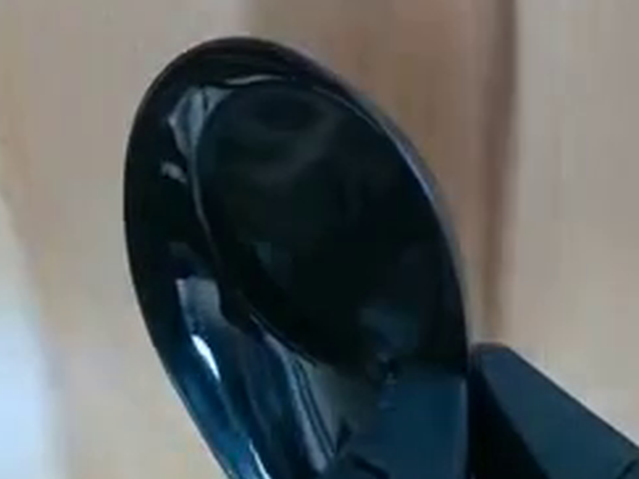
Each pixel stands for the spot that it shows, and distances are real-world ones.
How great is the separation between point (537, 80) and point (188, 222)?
5.4 cm

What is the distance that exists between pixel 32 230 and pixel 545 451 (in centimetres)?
12.3

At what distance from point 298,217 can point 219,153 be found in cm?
1.3

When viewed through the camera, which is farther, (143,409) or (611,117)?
(143,409)

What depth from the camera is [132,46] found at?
14.5 centimetres

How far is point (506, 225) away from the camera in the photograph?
5.24 inches

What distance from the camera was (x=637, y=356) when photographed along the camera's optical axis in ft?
0.439

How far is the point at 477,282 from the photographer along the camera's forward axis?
139 millimetres

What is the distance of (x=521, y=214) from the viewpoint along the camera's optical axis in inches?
5.18

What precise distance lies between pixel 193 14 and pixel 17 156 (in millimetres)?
48

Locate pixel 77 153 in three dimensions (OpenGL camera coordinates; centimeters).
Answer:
(-4.3, 1.5, -15.8)

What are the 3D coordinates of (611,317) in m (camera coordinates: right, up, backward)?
(0.047, -0.012, -0.133)

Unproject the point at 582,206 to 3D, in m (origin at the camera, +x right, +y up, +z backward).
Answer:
(0.040, 0.005, -0.127)

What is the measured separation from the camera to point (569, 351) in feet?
0.452

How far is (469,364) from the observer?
9.7 centimetres

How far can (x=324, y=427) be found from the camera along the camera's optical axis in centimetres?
11.3

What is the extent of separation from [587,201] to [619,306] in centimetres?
1.8

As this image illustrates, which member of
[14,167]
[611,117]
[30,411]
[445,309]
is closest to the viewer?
[445,309]

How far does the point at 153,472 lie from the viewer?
0.604 ft

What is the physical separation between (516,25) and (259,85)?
42 mm

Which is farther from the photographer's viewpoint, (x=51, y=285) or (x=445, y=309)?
(x=51, y=285)

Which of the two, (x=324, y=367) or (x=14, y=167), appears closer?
(x=324, y=367)

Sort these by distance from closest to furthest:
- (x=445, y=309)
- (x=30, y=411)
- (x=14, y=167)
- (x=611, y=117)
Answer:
1. (x=445, y=309)
2. (x=611, y=117)
3. (x=14, y=167)
4. (x=30, y=411)
